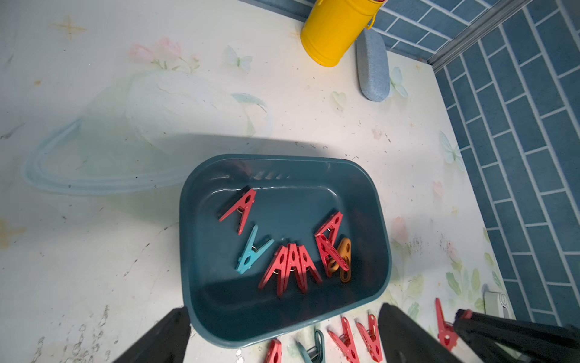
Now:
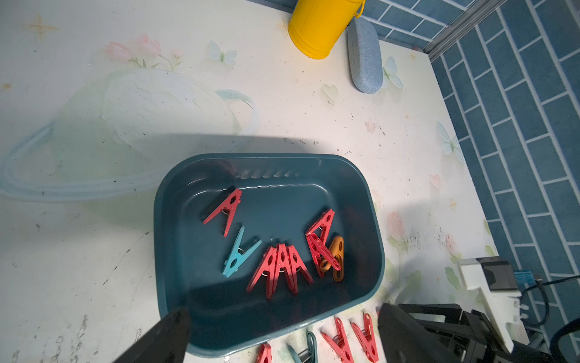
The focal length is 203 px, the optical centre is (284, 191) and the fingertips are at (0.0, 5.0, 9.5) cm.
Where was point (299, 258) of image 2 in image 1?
[309, 258]
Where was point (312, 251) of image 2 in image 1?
[321, 251]
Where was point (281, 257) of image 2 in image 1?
[292, 256]
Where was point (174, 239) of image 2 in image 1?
[192, 235]
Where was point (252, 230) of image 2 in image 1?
[264, 229]
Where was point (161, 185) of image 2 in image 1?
[186, 183]
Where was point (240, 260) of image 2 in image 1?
[254, 258]
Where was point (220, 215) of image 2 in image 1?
[235, 213]
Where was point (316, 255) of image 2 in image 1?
[324, 255]
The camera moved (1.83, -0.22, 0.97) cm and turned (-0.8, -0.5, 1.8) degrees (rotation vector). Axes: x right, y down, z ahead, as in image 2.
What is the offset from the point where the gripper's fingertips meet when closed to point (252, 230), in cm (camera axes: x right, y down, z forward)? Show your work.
In image 1: (264, 229)
Lens distortion: small
With the camera's turn undone = (264, 229) rotated by (0.8, 0.5, -1.8) degrees = (267, 227)
Parallax in x = 267 - 252 = 15 px
Pixels from centre = 267 - 284 = -17 px
Depth = (focal length * move right - pixels from centre * move ahead) / parallax = (203 * 1.83 - (-17) * 0.97) / 15 = (371.49 - (-16.49)) / 15 = 387.98 / 15 = 25.9 cm
Right of the camera: about -4.1 cm
Down from the camera: about 4.6 cm
Offset = (right, down, depth) - fingertips = (-4.1, 4.6, 25.9) - (0.0, 5.0, 9.5) = (-4.1, -0.4, 16.4) cm
Would closing now pinch that exact spot? no
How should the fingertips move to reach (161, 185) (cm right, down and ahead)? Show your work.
In image 1: (186, 183)
Lens distortion: small
With the camera's turn undone = (186, 183) rotated by (0.8, 0.5, -1.8) degrees = (188, 183)
Parallax in x = 188 - 161 = 27 px
Pixels from centre = 188 - 284 = -96 px
Depth = (focal length * move right - pixels from centre * move ahead) / parallax = (203 * 1.83 - (-96) * 0.97) / 27 = (371.49 - (-93.12)) / 27 = 464.61 / 27 = 17.2 cm
Right of the camera = (x - centre x) * depth / focal length = (161 - 284) * 17.2 / 203 = -10.4 cm
Down from the camera = (y - centre y) * depth / focal length = (185 - 191) * 17.2 / 203 = -0.5 cm
Offset = (right, down, depth) - fingertips = (-10.4, -0.5, 17.2) - (0.0, 5.0, 9.5) = (-10.4, -5.5, 7.7) cm
Would closing now pinch that exact spot? no
